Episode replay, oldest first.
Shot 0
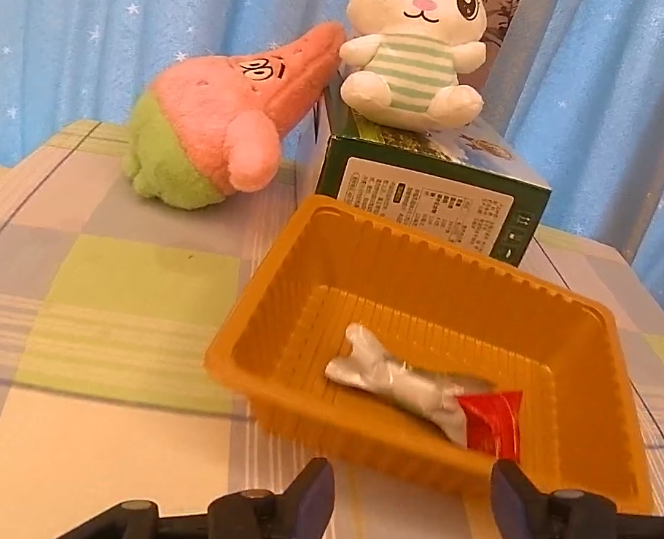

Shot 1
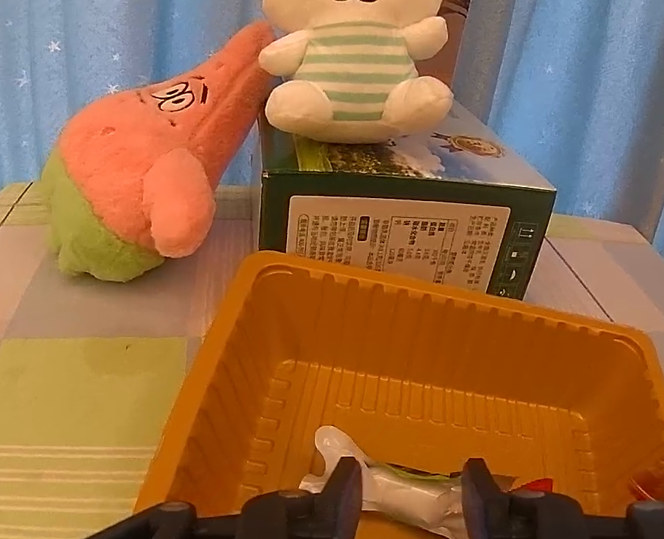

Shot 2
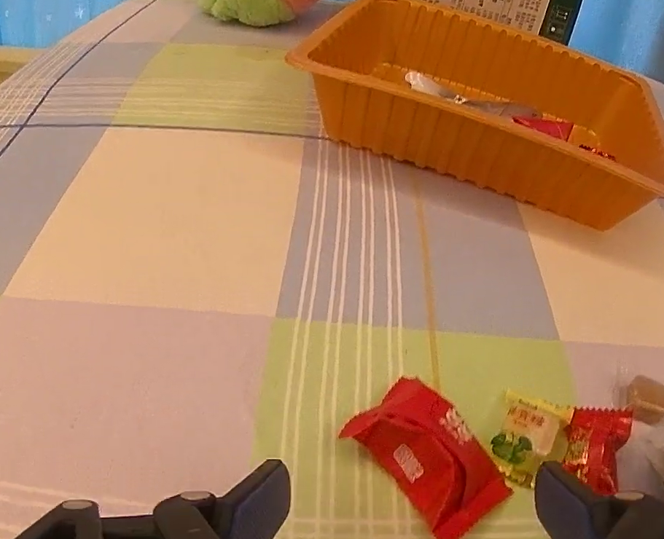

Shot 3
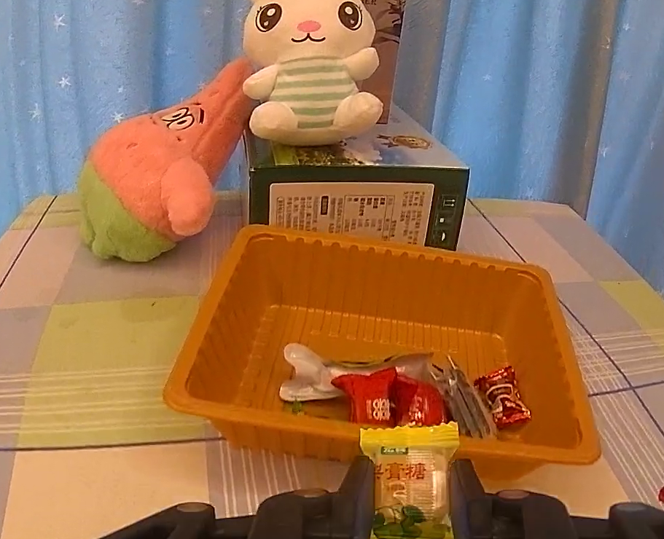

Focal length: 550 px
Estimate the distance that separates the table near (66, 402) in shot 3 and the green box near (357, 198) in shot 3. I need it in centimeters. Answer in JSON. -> {"result_cm": 30.4}
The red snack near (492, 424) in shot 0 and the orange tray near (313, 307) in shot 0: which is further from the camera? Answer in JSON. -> {"result": "orange tray"}
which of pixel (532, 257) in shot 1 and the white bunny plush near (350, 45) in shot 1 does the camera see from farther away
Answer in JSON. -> {"result": "pixel (532, 257) in shot 1"}
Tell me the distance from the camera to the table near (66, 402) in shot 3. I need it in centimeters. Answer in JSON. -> {"result_cm": 37.9}
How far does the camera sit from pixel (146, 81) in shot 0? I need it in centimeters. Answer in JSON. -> {"result_cm": 81.1}
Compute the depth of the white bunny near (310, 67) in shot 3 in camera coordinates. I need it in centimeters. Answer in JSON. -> {"result_cm": 46.4}
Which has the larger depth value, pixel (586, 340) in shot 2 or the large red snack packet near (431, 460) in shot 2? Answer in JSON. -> {"result": "pixel (586, 340) in shot 2"}
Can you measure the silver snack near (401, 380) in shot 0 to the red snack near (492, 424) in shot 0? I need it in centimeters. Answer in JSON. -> {"result_cm": 6.7}
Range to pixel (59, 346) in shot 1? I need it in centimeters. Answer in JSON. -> {"result_cm": 35.6}
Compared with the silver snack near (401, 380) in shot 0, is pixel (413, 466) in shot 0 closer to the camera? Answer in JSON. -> {"result": true}
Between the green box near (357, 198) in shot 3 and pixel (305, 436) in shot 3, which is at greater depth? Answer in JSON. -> {"result": "green box near (357, 198) in shot 3"}
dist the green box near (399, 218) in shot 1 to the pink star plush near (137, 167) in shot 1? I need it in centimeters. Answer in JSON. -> {"result_cm": 19.4}
